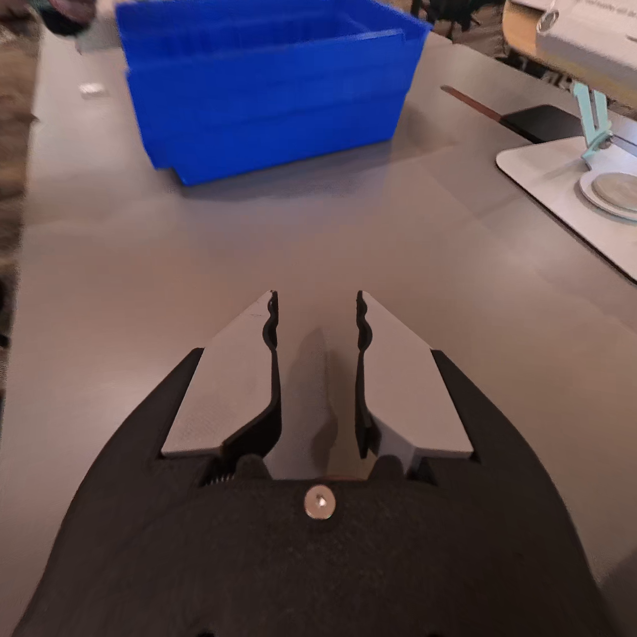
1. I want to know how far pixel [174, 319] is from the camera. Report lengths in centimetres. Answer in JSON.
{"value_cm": 20.8}
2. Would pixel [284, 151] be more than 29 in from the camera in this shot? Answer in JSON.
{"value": false}
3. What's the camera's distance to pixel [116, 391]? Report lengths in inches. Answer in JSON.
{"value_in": 7.0}
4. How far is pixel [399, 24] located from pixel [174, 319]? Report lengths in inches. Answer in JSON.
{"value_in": 15.1}
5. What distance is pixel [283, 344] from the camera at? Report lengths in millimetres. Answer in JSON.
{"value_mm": 197}
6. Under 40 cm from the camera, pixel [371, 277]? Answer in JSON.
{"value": true}
